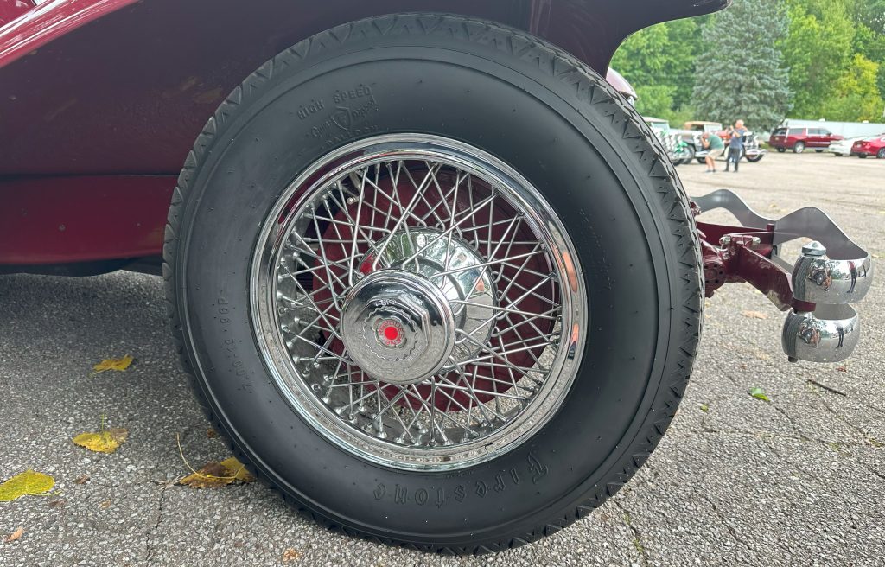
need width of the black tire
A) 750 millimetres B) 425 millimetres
A) 750 millimetres
